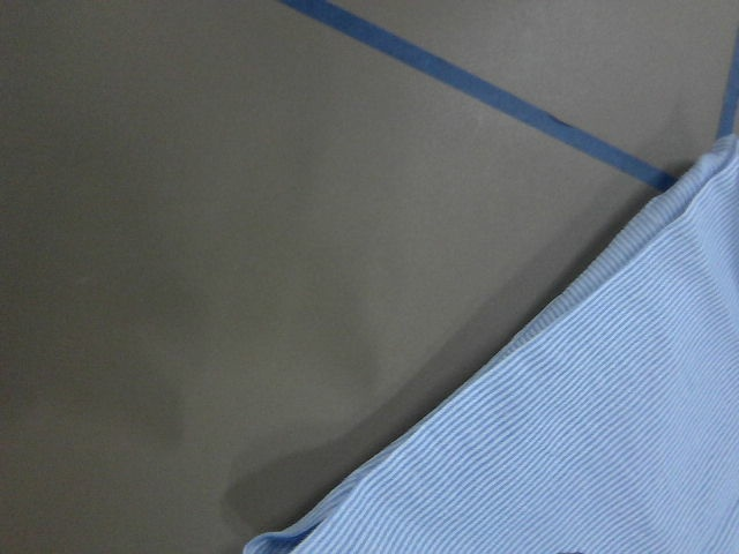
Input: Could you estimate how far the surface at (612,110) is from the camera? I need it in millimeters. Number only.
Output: 257
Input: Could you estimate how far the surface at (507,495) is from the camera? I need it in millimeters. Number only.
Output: 211
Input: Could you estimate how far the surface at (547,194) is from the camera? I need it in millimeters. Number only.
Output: 243
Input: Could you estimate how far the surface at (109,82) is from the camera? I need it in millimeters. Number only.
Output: 195
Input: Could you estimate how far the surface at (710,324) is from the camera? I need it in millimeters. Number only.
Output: 247
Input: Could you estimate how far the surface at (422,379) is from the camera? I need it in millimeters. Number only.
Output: 222
